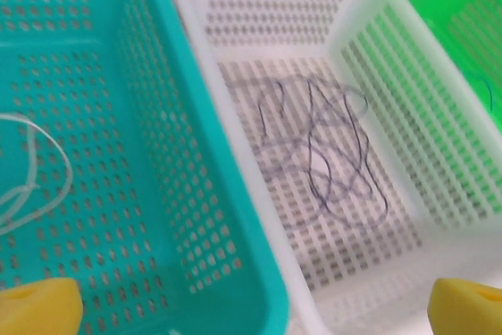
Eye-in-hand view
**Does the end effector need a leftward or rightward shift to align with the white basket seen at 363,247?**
Right

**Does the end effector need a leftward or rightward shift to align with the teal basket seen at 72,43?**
Left

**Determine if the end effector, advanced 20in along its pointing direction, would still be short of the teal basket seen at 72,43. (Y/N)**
N

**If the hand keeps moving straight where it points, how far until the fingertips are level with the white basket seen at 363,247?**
0.207m

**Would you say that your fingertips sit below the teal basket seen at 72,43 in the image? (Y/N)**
Y

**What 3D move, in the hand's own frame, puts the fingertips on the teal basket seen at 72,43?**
Left by 0.176m, up by 0.034m, forward by 0.286m

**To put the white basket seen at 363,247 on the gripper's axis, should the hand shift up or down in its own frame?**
Down

